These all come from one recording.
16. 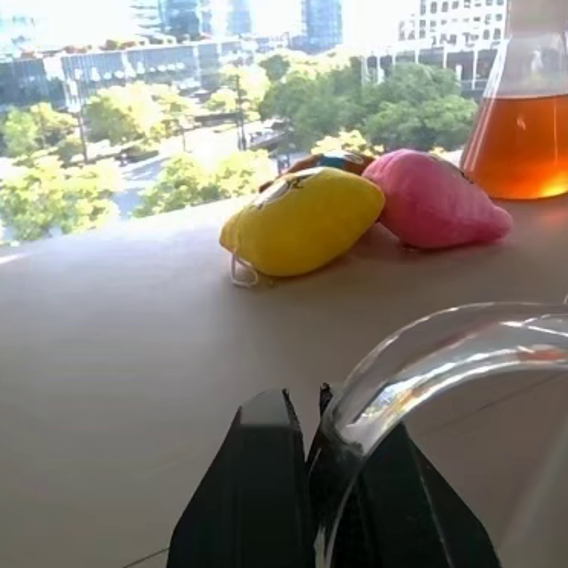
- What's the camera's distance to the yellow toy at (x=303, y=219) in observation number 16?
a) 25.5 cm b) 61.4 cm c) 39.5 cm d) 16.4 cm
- c
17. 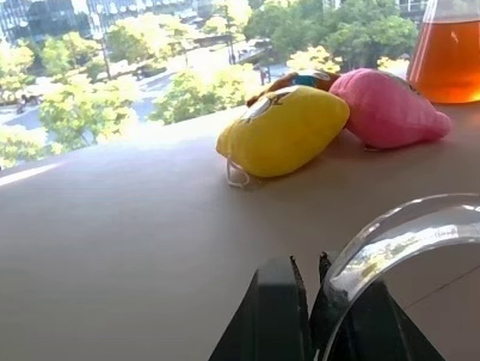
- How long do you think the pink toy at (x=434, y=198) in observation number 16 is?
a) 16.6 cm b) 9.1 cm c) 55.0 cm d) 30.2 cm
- b
